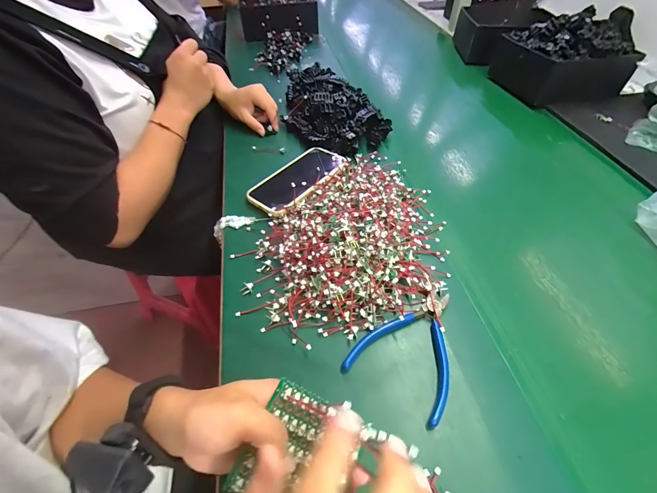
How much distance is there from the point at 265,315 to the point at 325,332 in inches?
2.92

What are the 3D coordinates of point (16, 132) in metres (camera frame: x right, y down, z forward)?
(-0.453, -0.165, 0.458)

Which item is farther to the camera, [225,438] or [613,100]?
[613,100]

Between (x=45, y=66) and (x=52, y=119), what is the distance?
6.4cm

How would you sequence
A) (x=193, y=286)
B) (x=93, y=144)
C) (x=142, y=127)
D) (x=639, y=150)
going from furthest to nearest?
(x=193, y=286) → (x=639, y=150) → (x=142, y=127) → (x=93, y=144)

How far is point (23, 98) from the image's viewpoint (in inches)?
16.47

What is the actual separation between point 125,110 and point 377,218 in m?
0.42

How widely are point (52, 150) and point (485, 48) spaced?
0.97 meters

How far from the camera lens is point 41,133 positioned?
1.483ft

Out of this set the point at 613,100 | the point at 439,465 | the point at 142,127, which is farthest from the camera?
the point at 613,100

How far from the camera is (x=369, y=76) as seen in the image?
3.592ft

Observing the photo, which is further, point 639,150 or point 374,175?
point 639,150

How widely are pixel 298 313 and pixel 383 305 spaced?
0.326 feet

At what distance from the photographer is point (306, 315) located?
1.207 feet

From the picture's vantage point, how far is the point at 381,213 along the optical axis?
0.41m

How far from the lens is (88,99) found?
1.423 feet

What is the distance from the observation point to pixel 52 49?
1.303ft

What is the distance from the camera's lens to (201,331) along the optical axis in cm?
100.5

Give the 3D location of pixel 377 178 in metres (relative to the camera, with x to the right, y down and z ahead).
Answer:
(0.074, -0.103, 0.478)

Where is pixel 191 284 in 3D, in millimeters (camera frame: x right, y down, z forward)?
(-416, 114, 955)

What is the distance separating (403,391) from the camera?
31.7 centimetres

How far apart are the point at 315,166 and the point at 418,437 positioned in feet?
1.34

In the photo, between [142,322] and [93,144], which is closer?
[93,144]
